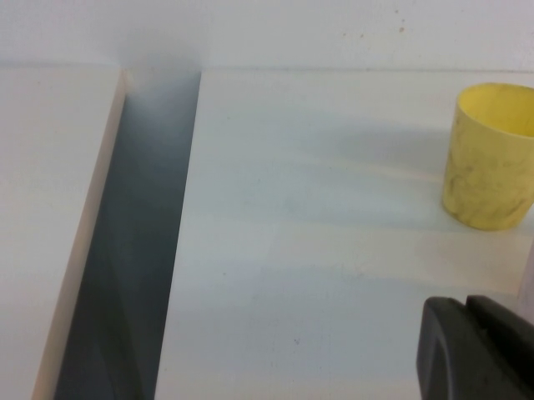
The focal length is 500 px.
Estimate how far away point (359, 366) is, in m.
0.280
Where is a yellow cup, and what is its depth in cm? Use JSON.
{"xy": [491, 157], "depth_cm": 32.5}
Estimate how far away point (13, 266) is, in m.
0.343
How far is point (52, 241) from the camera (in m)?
0.362
